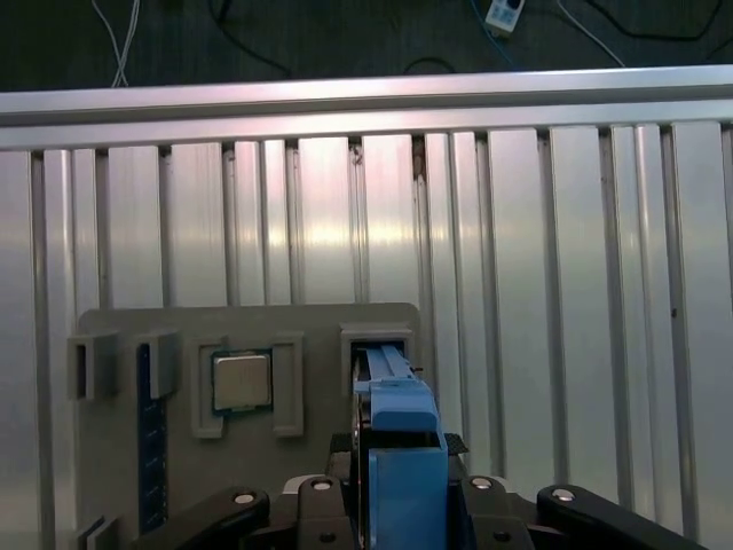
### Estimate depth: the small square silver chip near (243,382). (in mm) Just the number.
263

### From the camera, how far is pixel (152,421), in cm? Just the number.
25.8

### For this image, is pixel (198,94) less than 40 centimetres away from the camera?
Yes.

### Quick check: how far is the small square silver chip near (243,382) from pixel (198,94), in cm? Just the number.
18.1

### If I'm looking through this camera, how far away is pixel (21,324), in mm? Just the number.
281

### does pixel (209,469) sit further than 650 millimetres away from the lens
No.

